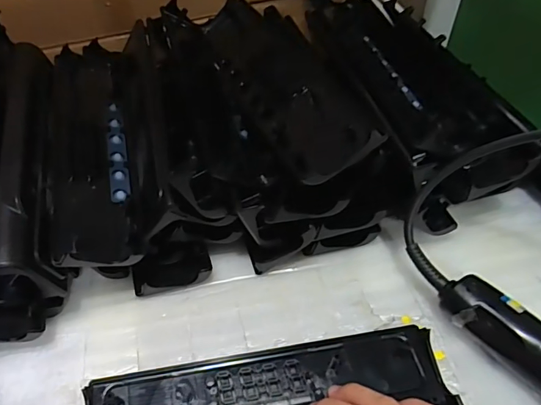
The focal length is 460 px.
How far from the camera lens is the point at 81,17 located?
3.012ft

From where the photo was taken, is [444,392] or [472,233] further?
[472,233]

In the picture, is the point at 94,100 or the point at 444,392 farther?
the point at 94,100

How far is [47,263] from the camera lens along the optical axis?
31.7 cm

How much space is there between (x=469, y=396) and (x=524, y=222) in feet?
0.591

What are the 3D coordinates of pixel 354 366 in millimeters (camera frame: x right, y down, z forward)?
(58, 120, 337)

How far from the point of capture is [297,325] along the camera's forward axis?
1.183 feet

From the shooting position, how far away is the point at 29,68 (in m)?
0.396

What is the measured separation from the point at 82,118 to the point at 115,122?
0.100 feet

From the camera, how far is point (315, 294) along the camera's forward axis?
0.381m

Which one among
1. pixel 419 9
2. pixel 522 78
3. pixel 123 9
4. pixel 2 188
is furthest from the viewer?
pixel 522 78

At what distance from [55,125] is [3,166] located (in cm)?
7.4

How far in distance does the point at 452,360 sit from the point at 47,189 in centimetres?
33.4

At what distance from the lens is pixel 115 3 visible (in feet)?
3.023

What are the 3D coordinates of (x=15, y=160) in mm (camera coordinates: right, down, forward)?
(-199, -33, 333)

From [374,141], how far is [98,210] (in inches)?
8.71

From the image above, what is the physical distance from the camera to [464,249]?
415 millimetres

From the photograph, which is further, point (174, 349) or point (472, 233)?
point (472, 233)

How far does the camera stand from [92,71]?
454mm

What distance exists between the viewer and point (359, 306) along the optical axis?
0.376 metres

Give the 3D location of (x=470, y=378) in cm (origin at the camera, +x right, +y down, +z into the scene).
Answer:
(13.6, 12.4, 33.4)

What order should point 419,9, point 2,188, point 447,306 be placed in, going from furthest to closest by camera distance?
point 419,9 → point 447,306 → point 2,188

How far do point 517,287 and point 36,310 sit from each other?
0.379 meters
